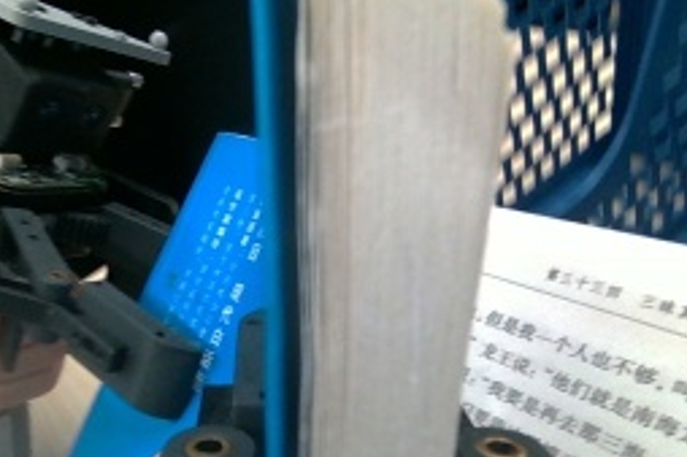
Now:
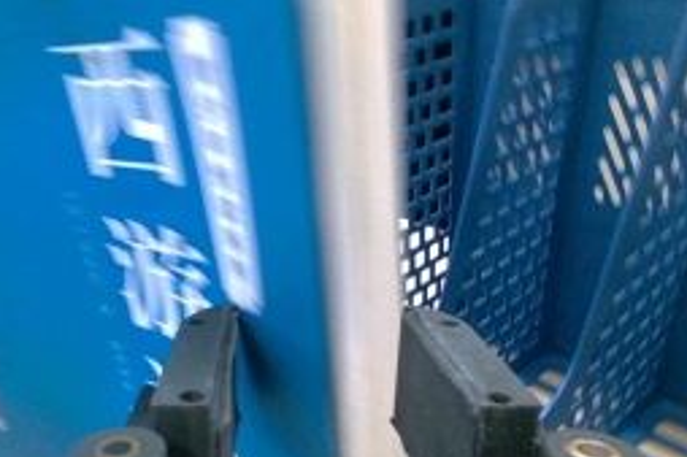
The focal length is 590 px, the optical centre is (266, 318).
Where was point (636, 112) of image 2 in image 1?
out of view
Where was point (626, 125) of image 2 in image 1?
out of view
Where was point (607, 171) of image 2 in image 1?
out of view
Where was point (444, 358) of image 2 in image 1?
moved
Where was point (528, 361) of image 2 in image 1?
out of view
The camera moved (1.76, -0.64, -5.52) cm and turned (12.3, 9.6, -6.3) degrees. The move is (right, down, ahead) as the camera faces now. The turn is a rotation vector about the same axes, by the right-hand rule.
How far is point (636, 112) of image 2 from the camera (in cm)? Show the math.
Same point in image 1: out of view, so can't triangulate
Estimated depth ≈ 34.2 cm
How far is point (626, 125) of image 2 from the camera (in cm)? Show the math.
Same point in image 1: out of view, so can't triangulate
Estimated depth ≈ 34.9 cm
